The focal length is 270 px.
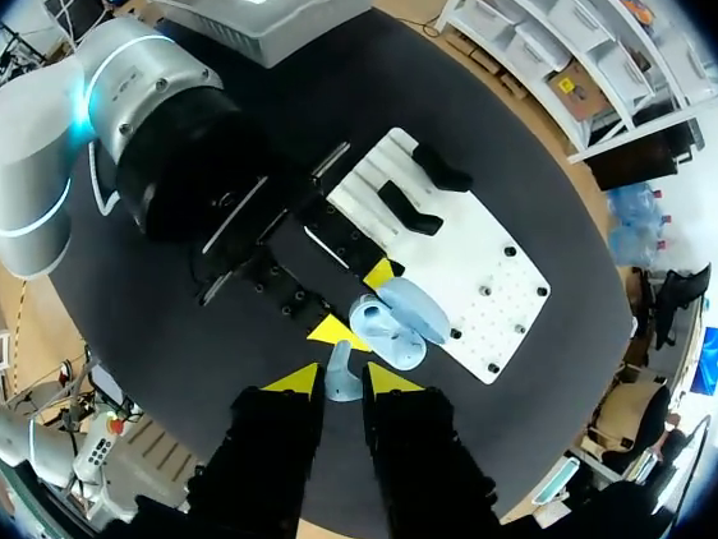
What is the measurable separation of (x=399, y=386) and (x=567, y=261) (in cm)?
38.2

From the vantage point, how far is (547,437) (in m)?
0.326

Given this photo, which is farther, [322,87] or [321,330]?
[322,87]

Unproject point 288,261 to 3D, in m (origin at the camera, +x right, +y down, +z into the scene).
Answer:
(-0.071, -0.008, 0.266)

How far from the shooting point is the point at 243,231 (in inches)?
5.40

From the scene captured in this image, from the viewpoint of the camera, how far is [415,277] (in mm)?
278

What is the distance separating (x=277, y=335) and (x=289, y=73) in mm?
312

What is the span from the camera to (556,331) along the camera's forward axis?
1.035 feet

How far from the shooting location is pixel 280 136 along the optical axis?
26.3cm

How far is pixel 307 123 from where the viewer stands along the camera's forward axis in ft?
0.877

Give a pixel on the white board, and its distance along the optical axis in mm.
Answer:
(495, 279), 292 mm

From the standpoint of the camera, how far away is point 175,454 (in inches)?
14.80

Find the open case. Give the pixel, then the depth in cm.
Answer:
[391, 322], 14.4 cm

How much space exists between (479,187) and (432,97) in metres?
0.132

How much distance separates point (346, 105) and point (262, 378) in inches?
12.71

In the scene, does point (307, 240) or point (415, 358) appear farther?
point (307, 240)

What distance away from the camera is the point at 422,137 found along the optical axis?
0.936 ft

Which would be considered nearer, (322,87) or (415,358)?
(415,358)

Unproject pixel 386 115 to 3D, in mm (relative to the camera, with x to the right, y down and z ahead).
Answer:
(33, -180, 279)
